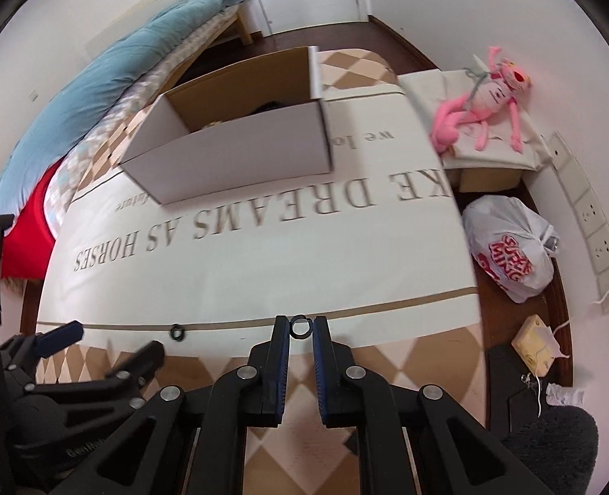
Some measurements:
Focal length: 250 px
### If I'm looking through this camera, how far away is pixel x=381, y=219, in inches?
6.8 inches.

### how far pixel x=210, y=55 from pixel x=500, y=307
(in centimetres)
261.7 centimetres.

